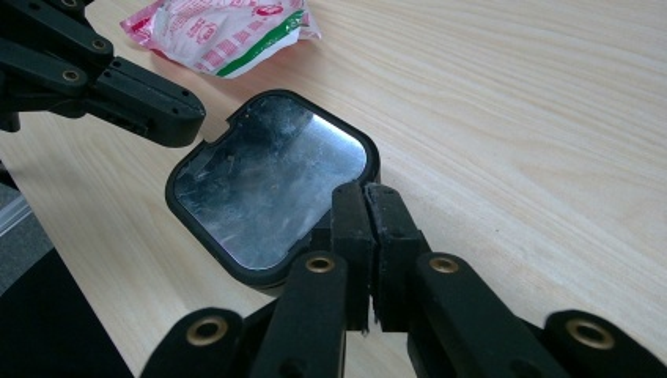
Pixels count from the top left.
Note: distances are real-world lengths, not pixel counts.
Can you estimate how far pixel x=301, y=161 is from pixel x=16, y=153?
About 32.1 centimeters
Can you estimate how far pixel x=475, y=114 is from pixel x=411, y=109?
About 4.4 centimeters
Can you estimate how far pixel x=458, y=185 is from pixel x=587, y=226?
About 7.1 centimeters
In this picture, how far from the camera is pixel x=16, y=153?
About 30.5 centimeters
